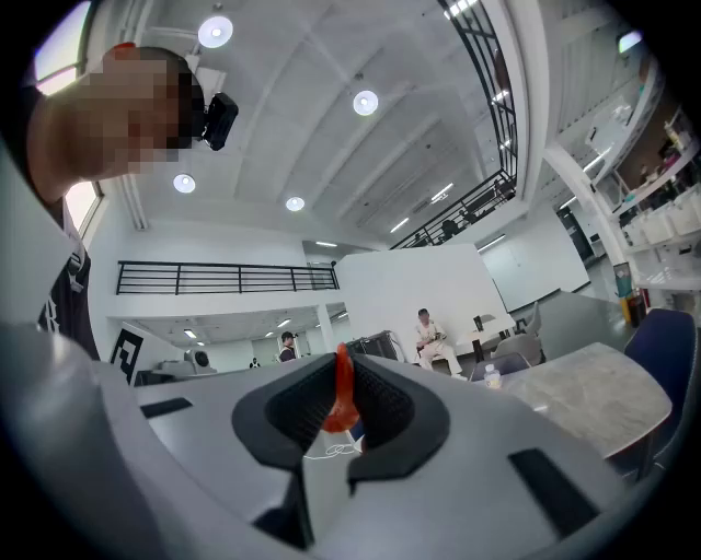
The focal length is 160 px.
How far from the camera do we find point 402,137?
4.223 metres

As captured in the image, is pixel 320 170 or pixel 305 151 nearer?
pixel 305 151

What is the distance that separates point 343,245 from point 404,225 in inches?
149.78

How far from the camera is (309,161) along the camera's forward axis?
4.347 metres

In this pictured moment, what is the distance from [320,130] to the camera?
3577 millimetres

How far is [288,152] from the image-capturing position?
12.603 ft

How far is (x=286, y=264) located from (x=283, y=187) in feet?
8.324

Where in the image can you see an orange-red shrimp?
(341, 398)

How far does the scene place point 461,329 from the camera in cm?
273.4

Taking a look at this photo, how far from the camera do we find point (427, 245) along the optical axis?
5021 mm

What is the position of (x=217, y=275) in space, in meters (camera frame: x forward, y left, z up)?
(3.557, 3.337, 0.053)

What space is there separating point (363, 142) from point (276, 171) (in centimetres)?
276.4

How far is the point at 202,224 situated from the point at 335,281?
4571mm

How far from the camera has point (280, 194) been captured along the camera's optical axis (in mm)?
5086

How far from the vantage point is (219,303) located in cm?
322.3

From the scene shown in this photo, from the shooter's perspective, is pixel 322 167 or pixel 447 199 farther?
pixel 447 199

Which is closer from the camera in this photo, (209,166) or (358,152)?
(209,166)

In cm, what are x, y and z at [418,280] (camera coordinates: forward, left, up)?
(349.0, -155.5, -7.5)
